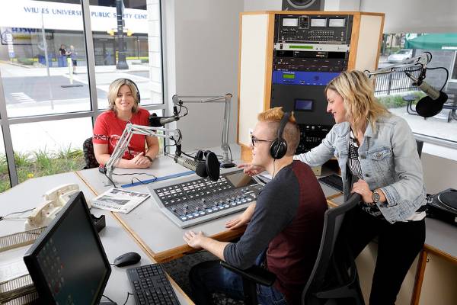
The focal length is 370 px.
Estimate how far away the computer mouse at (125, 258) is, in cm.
138.0
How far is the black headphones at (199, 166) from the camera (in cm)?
146.3
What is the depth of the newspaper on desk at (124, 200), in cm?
190.4
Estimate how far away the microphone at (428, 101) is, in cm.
181.8
